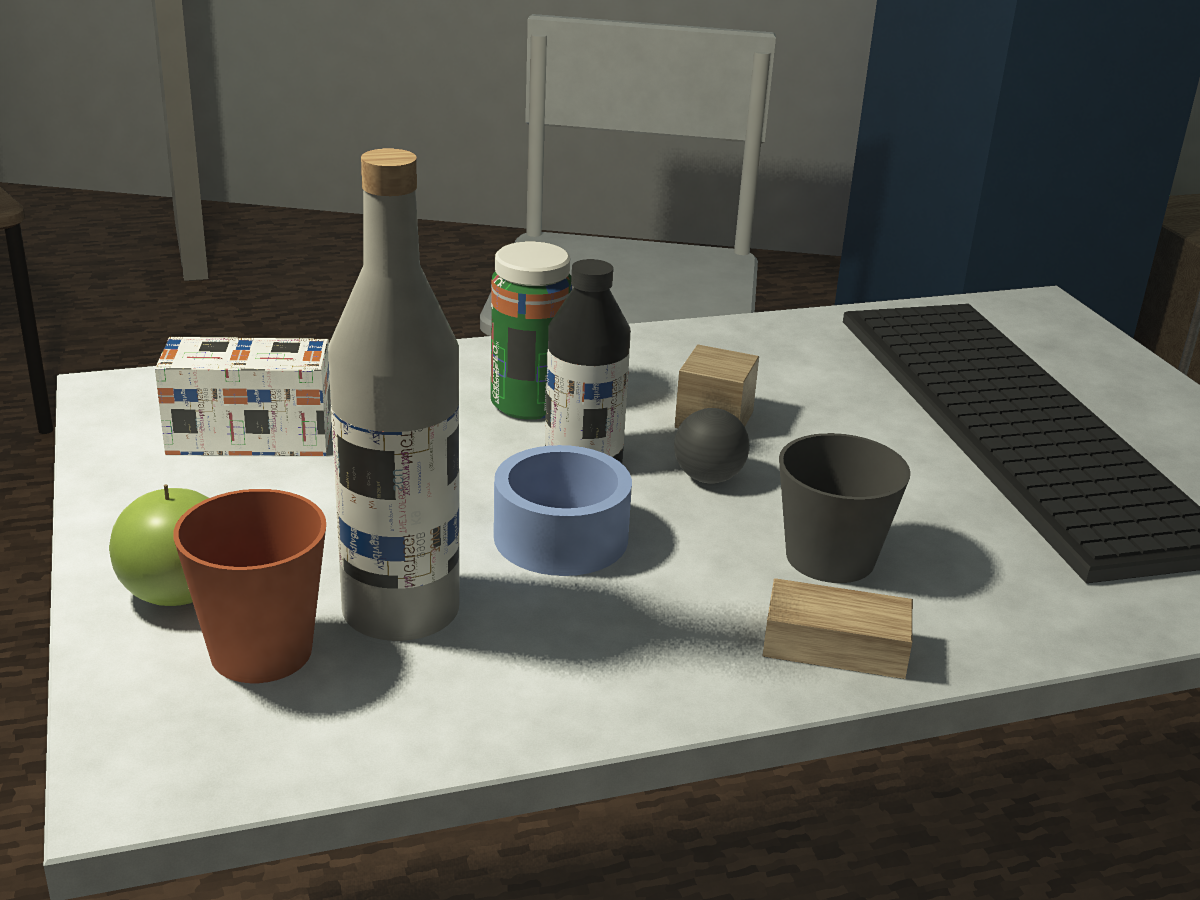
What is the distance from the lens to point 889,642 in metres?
0.878

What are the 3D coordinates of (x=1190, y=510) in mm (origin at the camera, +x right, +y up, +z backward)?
(433, -44, -1051)

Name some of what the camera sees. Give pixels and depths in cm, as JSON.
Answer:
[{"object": "cup", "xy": [838, 522], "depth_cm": 94.3}, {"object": "bottle", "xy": [588, 365], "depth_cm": 103.6}]

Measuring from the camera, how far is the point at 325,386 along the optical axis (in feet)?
3.560

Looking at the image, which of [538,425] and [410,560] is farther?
[538,425]

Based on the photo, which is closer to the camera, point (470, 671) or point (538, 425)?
point (470, 671)

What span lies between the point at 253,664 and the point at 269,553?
0.247 ft

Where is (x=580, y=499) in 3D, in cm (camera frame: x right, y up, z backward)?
(-1.4, -3.6, -103.7)

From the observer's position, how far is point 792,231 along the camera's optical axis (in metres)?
3.822

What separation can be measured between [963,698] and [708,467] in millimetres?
267

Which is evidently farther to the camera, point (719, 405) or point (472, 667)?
point (719, 405)

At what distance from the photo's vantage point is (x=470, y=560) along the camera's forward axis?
98.1cm

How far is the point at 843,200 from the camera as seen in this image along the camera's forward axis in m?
3.764

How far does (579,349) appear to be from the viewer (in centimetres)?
103.0

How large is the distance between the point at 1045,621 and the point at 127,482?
0.655 m

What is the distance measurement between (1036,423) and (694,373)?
28.3 centimetres

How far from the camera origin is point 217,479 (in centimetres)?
105.7

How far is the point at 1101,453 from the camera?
112.4cm
